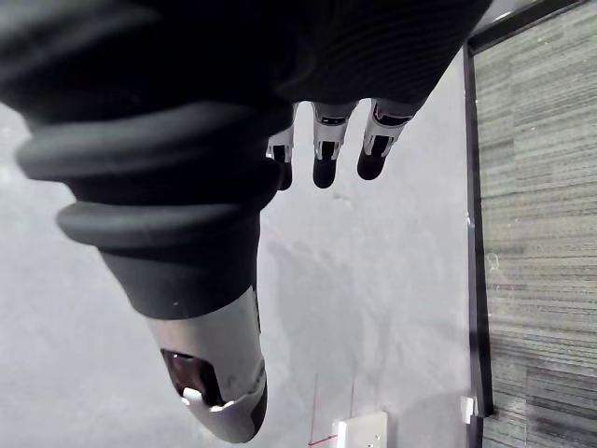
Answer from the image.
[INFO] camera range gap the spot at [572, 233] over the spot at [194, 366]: 45cm
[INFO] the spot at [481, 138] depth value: 67cm
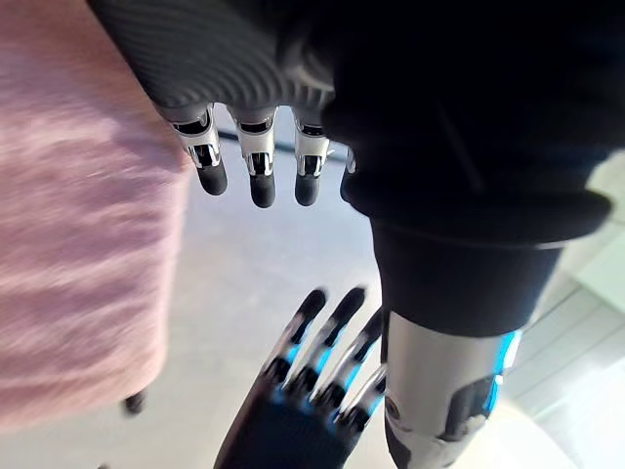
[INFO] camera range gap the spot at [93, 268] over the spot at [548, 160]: 15cm
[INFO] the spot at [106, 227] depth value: 18cm
